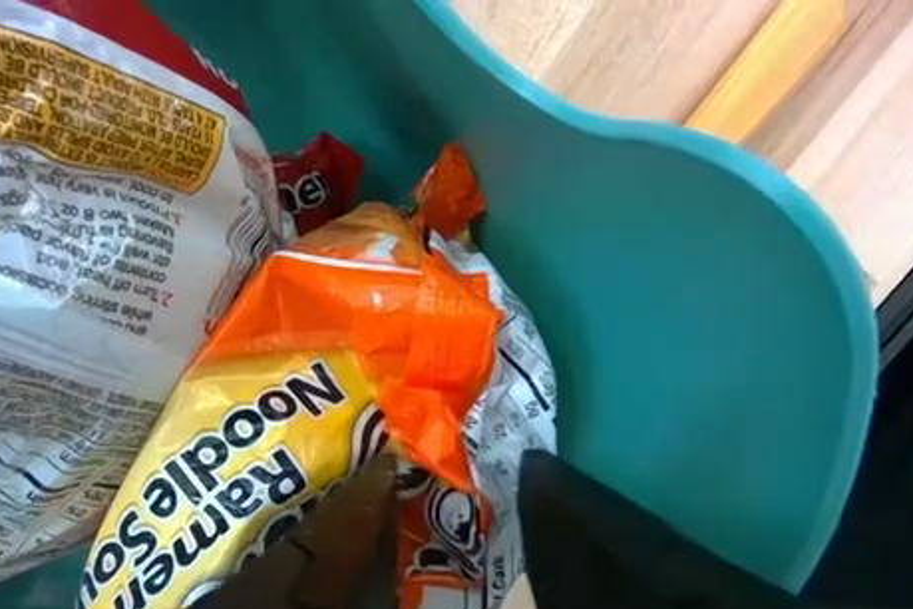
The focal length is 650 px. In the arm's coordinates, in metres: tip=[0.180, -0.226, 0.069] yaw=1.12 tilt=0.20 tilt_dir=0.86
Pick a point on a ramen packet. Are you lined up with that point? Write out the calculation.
Ramen packet: at (22, 225)
Spot straight below the gripper: (460, 476)
Error right in the picture ≈ -0.061 m
Error up in the picture ≈ 0.045 m
Picture right, in the arm's axes = (cos(yaw), sin(yaw)) = (cos(1.12), sin(1.12)) = (0.436, 0.900)
Picture up, in the arm's axes = (-sin(yaw), cos(yaw)) = (-0.900, 0.436)
Move = error right * picture right + error up * picture up = -0.061 * (0.436, 0.900) + 0.045 * (-0.900, 0.436) = (-0.067, -0.035) m
Goal = tip + move = (0.180, -0.226) + (-0.067, -0.035) = (0.113, -0.261) m
Distance to move = sqrt((-0.067)^2 + (-0.035)^2) = 0.076 m
Lined up (within 0.02 m)? 0.076 >= 0.02, so no
